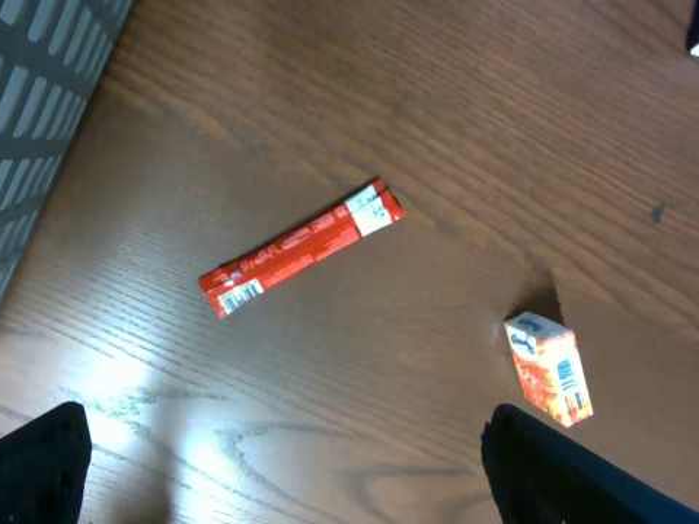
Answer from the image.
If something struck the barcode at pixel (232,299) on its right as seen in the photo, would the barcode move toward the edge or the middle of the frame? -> the edge
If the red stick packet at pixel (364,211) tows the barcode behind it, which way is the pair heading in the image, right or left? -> right
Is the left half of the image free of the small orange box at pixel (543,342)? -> yes
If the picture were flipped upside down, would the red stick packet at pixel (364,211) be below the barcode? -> yes
